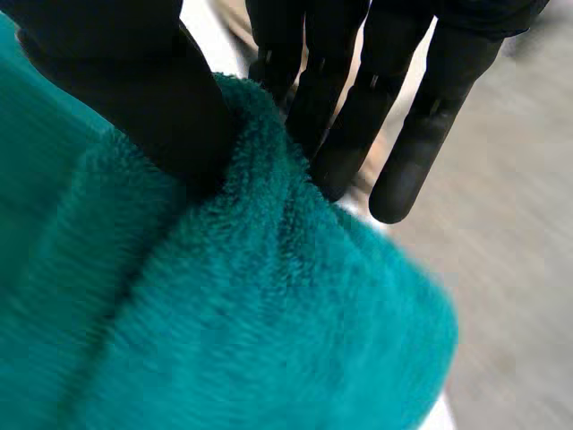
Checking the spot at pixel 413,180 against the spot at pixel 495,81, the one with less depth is the spot at pixel 413,180.
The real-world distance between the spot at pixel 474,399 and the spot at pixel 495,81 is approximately 0.628 meters.
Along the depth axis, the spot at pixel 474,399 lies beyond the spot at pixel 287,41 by 0.424 meters.
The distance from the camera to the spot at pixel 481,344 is 0.578 meters.
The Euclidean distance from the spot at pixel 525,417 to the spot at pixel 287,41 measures 0.634 meters.
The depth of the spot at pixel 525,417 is 0.511 meters.
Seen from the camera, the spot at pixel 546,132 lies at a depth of 0.647 meters.
